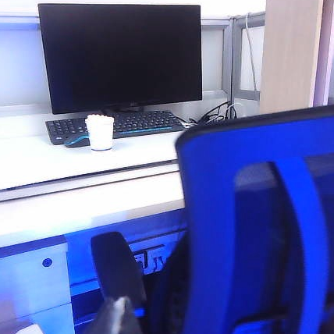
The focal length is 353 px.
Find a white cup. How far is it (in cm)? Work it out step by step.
Pixel: (101, 132)
Endpoints: (98, 150), (100, 115)
Size in the image = √((100 - 98)² + (150 - 115)²) = 35 px
Actual size ≈ 10.0 cm
Distance from the camera = focal length · actual size / size in the image = 353 · 10.0 / 35 = 100.9 cm
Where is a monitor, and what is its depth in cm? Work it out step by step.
Pixel: (120, 53)
Endpoints: (44, 59), (200, 51)
Size in the image = √((200 - 44)² + (59 - 51)²) = 156 px
Actual size ≈ 53.8 cm
Distance from the camera = focal length · actual size / size in the image = 353 · 53.8 / 156 = 121.7 cm
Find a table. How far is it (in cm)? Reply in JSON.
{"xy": [15, 229], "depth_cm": 68.0}
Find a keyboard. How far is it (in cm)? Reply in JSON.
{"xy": [133, 122], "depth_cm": 118.3}
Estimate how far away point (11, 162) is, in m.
0.919
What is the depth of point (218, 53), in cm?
152.8
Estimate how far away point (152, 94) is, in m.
1.236
